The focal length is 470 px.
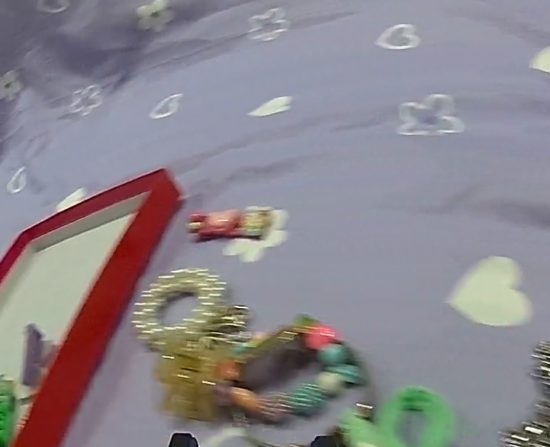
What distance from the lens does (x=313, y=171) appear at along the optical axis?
0.314 metres

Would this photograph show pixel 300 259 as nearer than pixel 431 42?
Yes

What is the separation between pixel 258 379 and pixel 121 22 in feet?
1.611

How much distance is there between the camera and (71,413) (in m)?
0.226

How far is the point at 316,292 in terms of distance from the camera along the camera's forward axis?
23.8cm

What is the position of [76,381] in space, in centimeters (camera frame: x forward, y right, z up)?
(23.7, -11.2, -8.6)

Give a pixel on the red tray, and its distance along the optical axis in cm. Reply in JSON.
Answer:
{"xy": [83, 329], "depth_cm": 25.2}

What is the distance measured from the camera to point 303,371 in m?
0.197

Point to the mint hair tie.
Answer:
(410,438)

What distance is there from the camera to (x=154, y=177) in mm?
367

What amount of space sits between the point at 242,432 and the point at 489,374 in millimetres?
107

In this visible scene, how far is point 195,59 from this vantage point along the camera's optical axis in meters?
0.513

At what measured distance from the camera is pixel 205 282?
0.265 m

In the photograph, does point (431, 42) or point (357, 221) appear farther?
point (431, 42)

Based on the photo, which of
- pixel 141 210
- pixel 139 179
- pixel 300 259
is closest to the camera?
pixel 300 259

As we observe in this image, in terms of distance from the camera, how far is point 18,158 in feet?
1.868

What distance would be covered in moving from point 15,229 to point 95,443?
0.372m

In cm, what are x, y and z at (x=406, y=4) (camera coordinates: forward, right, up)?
(42.8, 13.3, 22.7)

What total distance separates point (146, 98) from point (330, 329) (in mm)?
408
